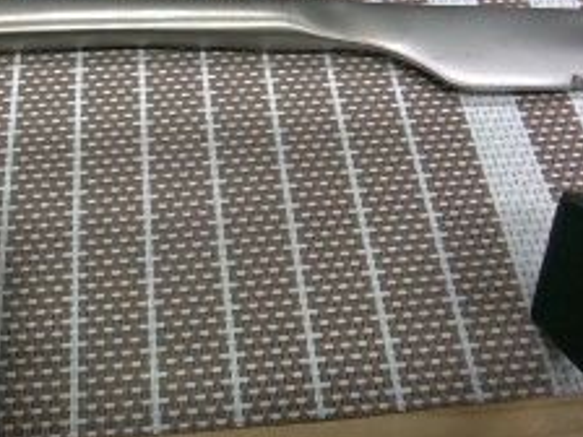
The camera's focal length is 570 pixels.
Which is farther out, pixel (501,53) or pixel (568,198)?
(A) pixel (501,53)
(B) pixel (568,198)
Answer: A
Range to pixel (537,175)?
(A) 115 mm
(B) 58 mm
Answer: A
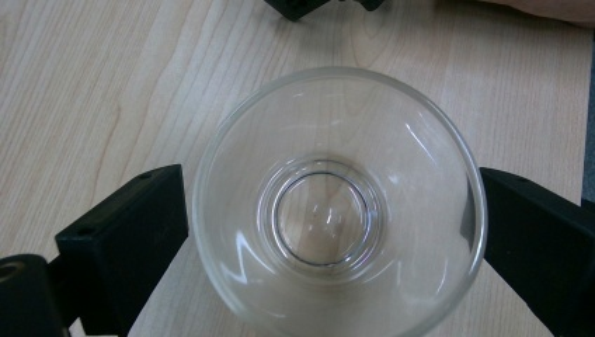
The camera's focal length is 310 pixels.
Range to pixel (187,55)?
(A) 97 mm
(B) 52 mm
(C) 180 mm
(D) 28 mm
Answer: C
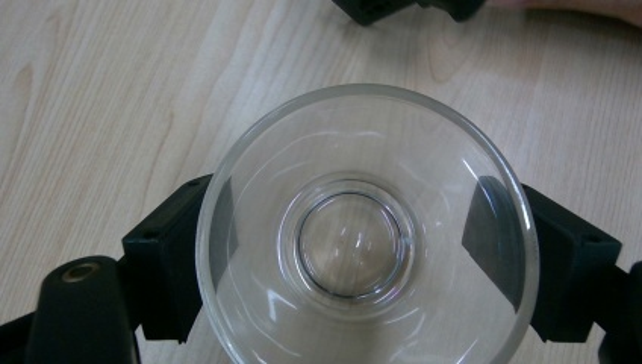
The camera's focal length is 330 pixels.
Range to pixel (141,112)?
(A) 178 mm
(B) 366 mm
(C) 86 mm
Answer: A
